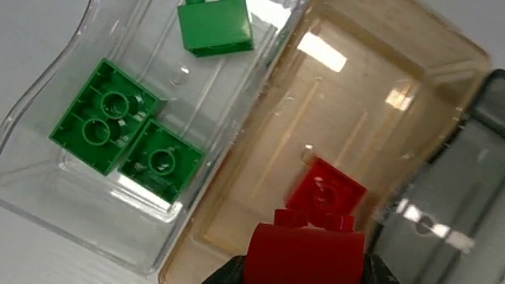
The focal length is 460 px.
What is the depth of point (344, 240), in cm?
13.2
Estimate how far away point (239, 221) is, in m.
0.263
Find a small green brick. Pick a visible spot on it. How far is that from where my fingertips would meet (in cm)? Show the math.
Where the fingertips would meet: at (298, 265), depth ≈ 14.9 cm
Small green brick: at (111, 108), depth ≈ 22.4 cm
Forward = object depth − fingertip depth = 22.4 − 14.9 = 7.5 cm
Right of the fingertips ≈ -9.4 cm
Down from the fingertips ≈ -6.8 cm
Total distance = √(forward² + right² + down²) = √(7.5² + (-9.4)² + (-6.8)²) = 13.8 cm
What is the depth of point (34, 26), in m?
0.229
